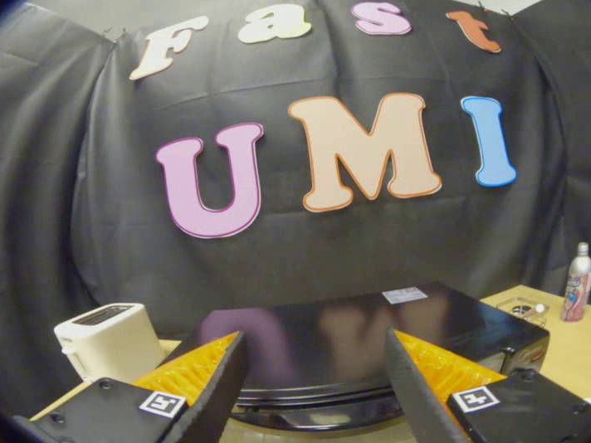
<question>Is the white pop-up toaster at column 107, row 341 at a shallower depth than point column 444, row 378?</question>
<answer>no</answer>
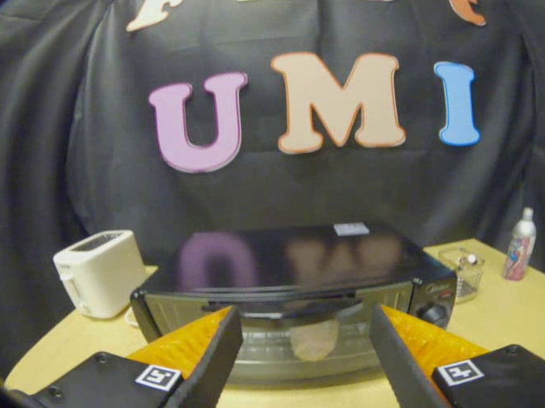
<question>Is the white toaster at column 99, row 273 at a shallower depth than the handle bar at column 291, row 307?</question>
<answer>no</answer>
